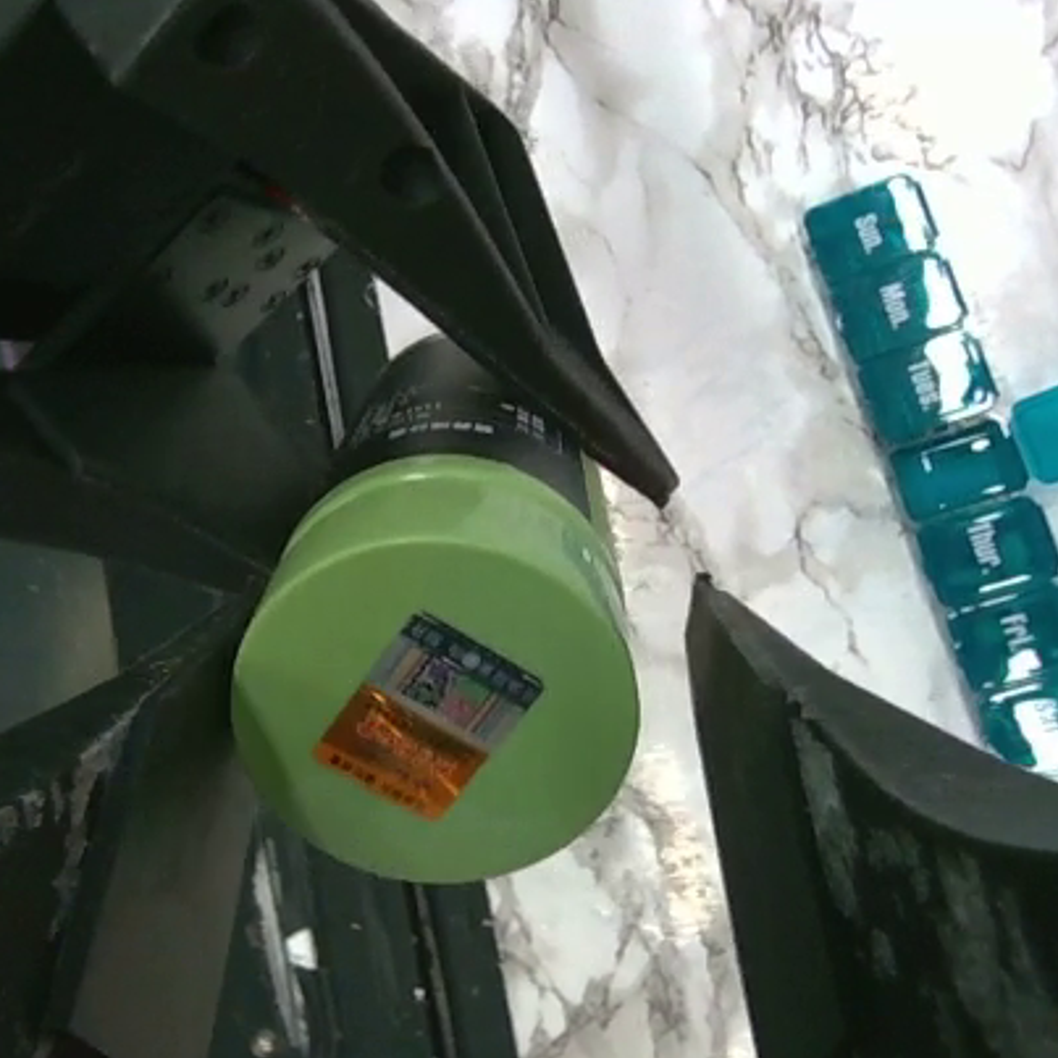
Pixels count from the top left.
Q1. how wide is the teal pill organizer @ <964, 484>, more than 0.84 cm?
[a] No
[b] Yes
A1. [b]

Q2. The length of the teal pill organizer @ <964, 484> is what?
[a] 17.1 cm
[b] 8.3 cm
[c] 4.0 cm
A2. [c]

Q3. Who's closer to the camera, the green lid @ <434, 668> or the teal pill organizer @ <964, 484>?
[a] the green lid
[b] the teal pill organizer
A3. [a]

